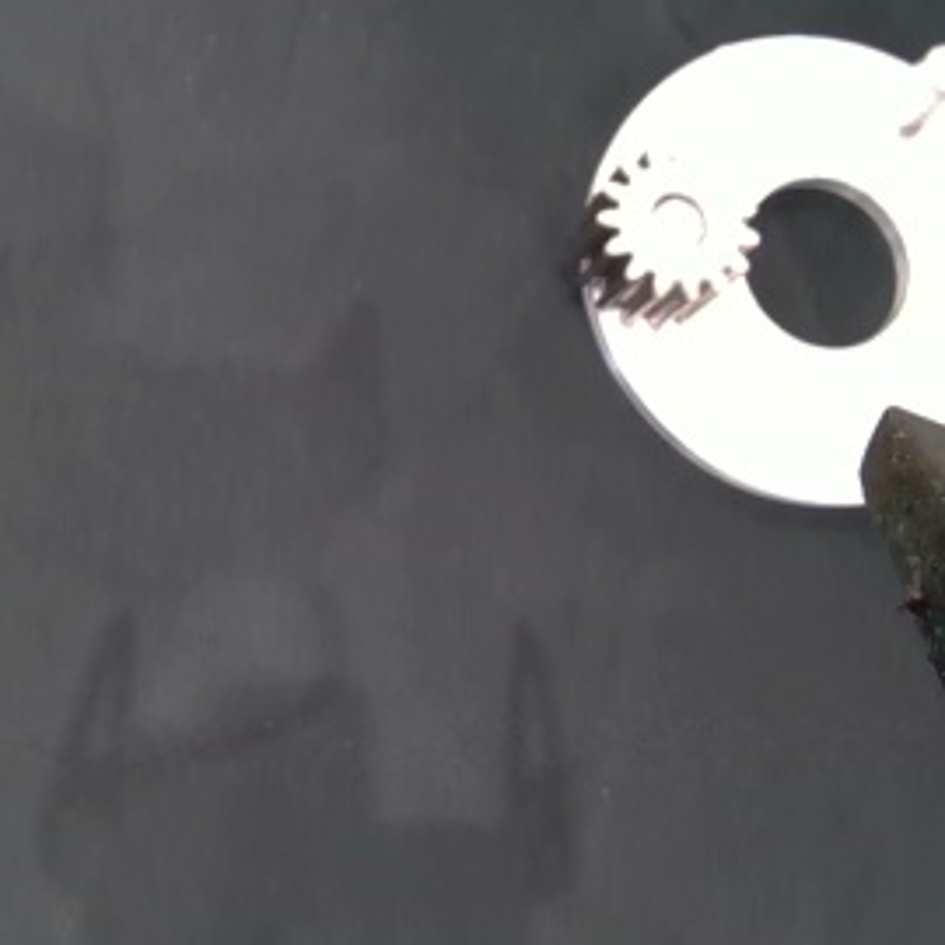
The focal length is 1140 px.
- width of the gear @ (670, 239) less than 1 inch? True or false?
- false
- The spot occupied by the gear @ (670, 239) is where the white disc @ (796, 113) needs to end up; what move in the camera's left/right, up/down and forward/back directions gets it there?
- 2.0 inches left, 1.8 inches down, 1.6 inches back
